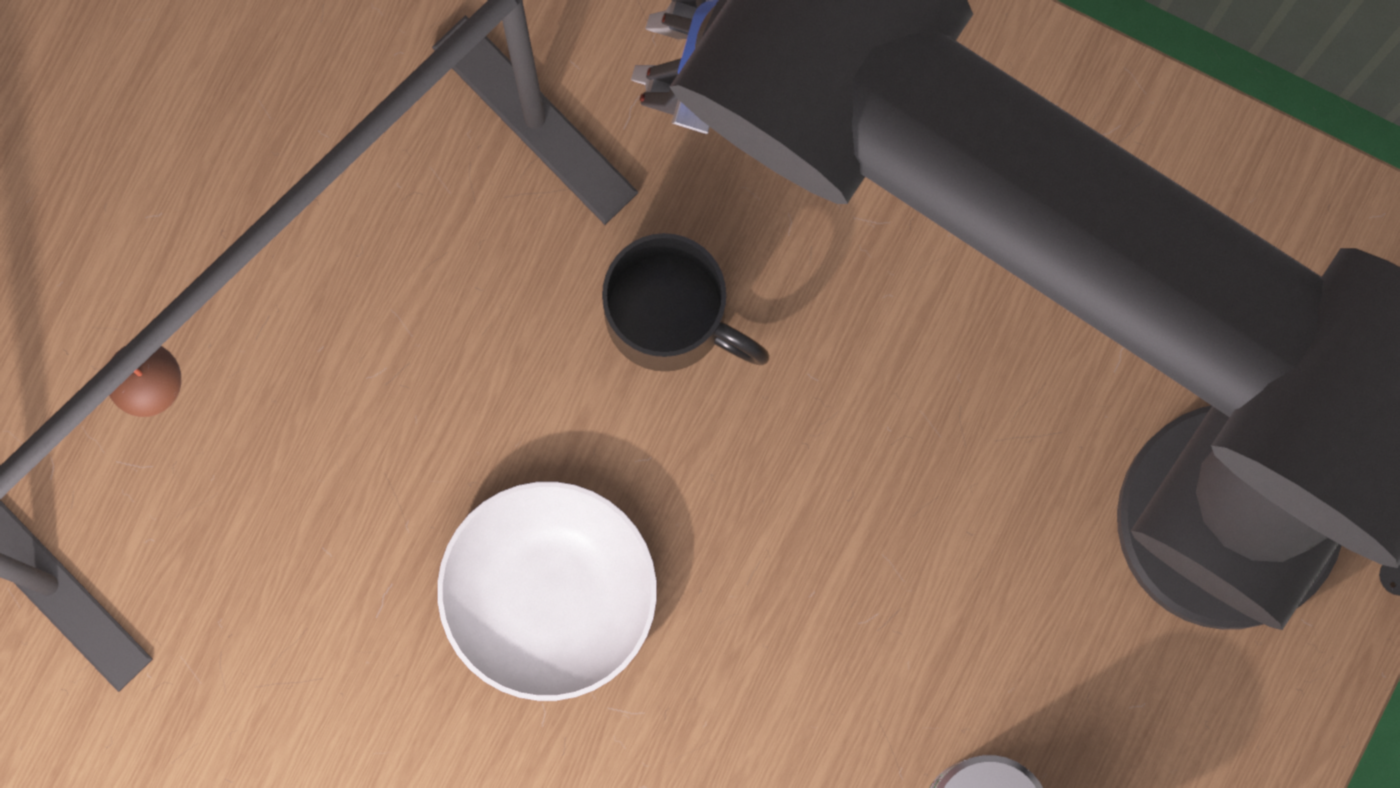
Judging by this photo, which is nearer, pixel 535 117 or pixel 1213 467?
pixel 1213 467

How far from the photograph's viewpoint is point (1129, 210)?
7.674 ft

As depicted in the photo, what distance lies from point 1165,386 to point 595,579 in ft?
1.265

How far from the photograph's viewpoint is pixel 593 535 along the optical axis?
3.020 meters

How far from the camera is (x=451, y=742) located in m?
3.018

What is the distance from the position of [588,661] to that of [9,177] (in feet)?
1.596

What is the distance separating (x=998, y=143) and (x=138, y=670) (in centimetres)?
87.8

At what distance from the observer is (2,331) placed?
9.981 feet

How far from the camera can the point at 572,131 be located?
304.3 cm

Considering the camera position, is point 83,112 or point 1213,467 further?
point 83,112

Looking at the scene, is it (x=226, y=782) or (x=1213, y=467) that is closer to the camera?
(x=1213, y=467)

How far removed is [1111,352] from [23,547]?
706 mm

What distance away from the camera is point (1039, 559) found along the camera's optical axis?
9.941ft

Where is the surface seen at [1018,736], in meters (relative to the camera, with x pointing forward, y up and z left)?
(3.019, -0.218, -0.203)

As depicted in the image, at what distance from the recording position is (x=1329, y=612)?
3.027 m

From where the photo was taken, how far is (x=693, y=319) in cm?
304.0

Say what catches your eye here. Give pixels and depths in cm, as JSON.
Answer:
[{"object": "bowl", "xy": [546, 591], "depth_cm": 302.3}]

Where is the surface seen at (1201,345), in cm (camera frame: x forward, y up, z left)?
(232.5, 2.4, -24.6)
